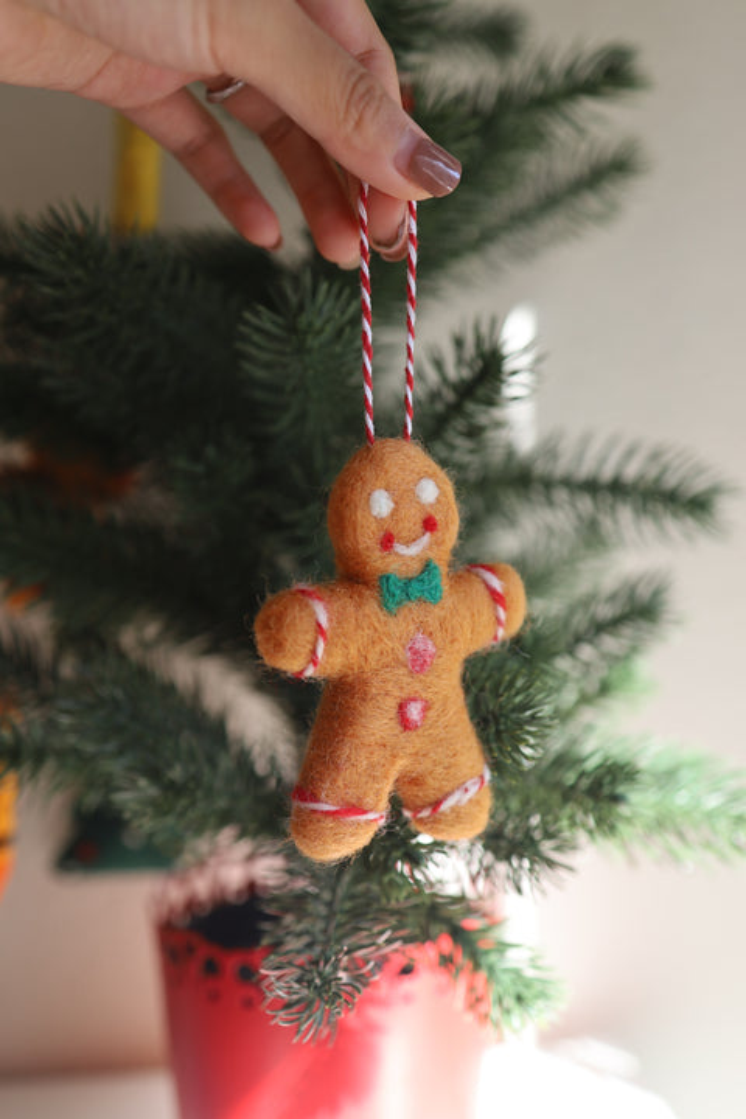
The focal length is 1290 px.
**Which has the lower depth value, the surface at (142, 544) or the surface at (502, 592)?**
The surface at (502, 592)

**The surface at (502, 592) from the felted gingerbread man ornament at pixel (390, 637), distance (inches)?**
1.3 inches

**How do the surface at (159, 737) and the surface at (297, 653) compare, which is closer to the camera?**
The surface at (297, 653)

**Find the distance between the red and white striped string at pixel (370, 316) and the camera. Answer in inches.**
13.7 inches

**What depth does the camera see the felted gingerbread man ornament at pixel (390, 637) at (inches)?**
12.4 inches

